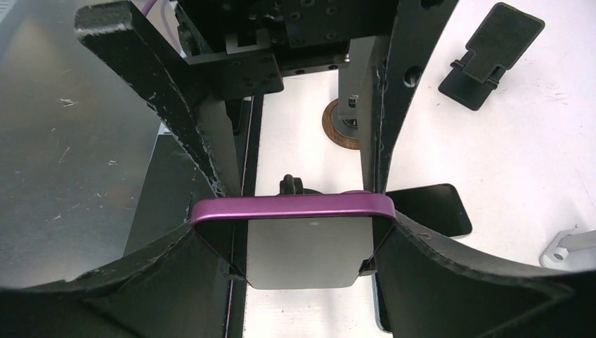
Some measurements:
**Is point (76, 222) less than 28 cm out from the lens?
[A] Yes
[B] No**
[B]

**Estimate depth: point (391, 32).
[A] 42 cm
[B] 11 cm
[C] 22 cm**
[B]

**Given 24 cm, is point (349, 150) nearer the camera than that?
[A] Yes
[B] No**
[B]

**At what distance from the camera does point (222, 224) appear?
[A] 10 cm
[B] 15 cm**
[A]

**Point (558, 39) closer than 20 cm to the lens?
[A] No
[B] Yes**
[A]

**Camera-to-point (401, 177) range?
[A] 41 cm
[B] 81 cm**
[A]

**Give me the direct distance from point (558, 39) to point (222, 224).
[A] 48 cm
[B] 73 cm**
[B]

